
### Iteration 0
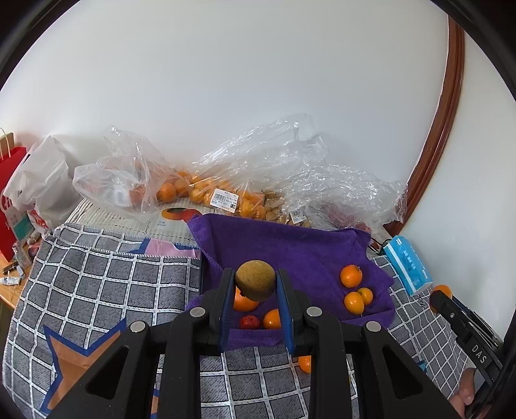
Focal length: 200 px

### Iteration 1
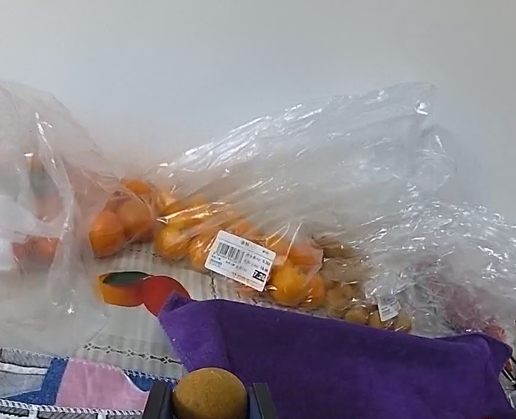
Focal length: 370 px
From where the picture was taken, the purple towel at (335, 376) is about 11 inches away.
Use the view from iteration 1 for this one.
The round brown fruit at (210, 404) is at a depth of 4 inches.
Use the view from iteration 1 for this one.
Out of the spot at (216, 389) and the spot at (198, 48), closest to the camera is the spot at (216, 389).
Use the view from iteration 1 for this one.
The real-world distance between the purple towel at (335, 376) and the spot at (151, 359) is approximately 6 inches.
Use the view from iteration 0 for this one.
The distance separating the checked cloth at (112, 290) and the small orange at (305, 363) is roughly 10 inches.
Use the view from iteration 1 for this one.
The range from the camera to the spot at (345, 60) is 14 inches.
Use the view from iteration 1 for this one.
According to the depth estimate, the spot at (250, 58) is 13 inches from the camera.
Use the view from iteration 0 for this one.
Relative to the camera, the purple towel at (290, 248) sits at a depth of 15 inches.
